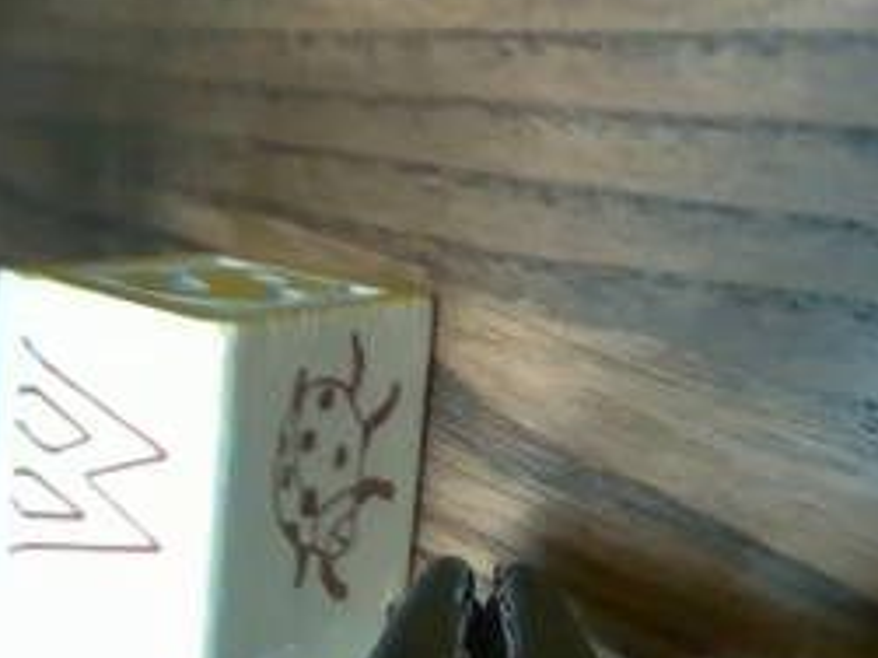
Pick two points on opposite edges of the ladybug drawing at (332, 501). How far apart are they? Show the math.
Physical span ≈ 1.9 cm
Edges: (327, 589), (340, 379)
Span in the image = √((340 − 327)² + (589 − 379)²) = 210 px
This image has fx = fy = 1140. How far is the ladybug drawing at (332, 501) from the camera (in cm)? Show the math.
Distance = focal length × physical span ÷ span in the image = 1140 × 1.9 ÷ 210 = 10.3 cm
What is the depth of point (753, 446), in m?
0.093
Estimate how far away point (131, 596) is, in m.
0.091
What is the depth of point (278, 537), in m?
0.094
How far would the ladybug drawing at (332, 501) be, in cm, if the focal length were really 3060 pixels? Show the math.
Distance = focal length × physical span ÷ span in the image = 3060 × 1.9 ÷ 210 = 27.7 cm
